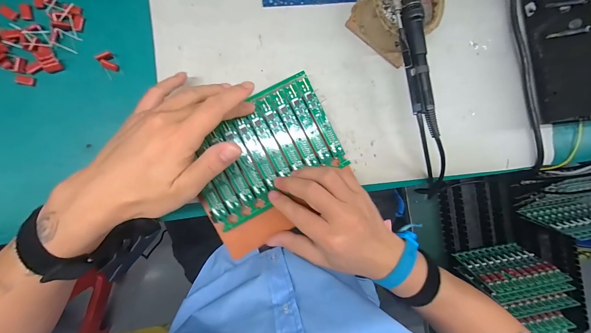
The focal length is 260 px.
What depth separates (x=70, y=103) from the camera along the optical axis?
0.29m

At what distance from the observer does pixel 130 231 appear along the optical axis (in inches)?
10.15

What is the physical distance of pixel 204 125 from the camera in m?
0.22

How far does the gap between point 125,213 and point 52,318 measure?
16.4 centimetres

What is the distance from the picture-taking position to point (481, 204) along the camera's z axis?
622 mm

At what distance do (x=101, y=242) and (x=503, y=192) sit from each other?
77.1 centimetres

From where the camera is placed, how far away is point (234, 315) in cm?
36.0

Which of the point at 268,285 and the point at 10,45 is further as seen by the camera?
the point at 268,285

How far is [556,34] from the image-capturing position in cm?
30.6

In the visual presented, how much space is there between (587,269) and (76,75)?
95.50 inches

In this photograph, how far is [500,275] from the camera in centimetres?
52.1

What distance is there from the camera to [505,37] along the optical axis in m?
0.34

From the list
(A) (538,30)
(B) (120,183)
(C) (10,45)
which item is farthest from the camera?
(A) (538,30)

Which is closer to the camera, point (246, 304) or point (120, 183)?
point (120, 183)

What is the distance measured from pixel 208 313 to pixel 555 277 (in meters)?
0.65

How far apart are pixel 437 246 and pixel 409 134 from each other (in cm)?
42.4

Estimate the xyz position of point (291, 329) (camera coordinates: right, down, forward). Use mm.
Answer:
(-5, 201, 321)

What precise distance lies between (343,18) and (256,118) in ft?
0.55

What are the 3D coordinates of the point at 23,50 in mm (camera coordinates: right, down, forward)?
(-285, -122, 273)

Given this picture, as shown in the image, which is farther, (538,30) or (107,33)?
(538,30)

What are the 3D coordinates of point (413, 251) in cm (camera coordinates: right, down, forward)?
(13.2, 9.4, 29.0)

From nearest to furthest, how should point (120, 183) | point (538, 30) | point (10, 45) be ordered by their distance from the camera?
point (120, 183) < point (10, 45) < point (538, 30)

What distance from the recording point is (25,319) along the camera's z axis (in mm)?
235
